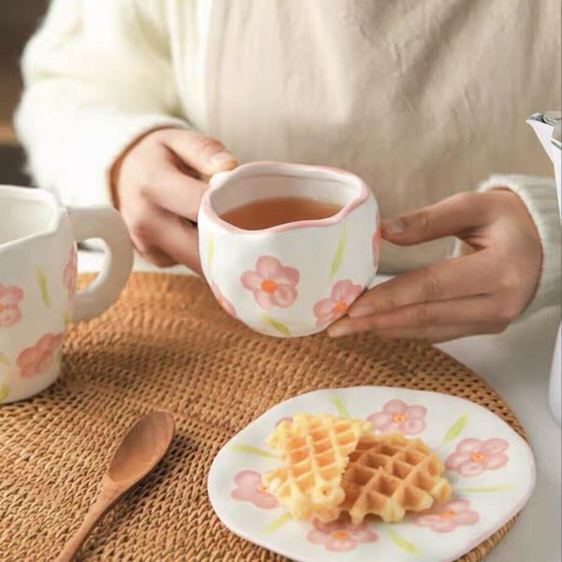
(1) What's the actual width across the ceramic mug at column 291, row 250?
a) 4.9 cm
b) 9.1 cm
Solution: b) 9.1 cm
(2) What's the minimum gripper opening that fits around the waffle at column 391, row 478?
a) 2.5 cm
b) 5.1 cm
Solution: b) 5.1 cm
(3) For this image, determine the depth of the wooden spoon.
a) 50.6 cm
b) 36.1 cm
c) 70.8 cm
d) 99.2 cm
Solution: c) 70.8 cm
